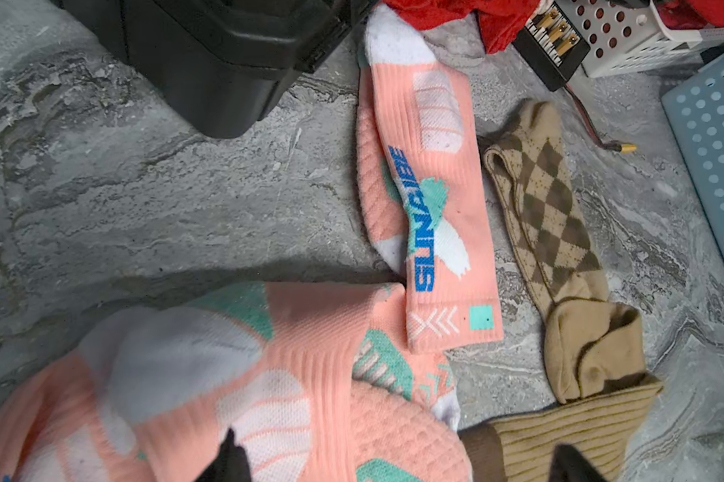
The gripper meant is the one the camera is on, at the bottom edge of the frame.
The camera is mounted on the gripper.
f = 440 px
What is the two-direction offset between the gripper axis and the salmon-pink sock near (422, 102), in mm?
Go 14 millimetres to the right and 22 millimetres up.

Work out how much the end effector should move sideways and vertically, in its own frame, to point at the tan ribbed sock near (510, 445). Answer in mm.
In gripper coordinates, pointing the fingers straight at the tan ribbed sock near (510, 445) calls for a shift of 68 millimetres to the right and 155 millimetres down.

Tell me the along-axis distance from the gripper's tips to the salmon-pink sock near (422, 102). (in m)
Roughly 0.243 metres.

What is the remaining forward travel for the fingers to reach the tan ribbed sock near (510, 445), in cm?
About 12.6 centimetres along the axis.

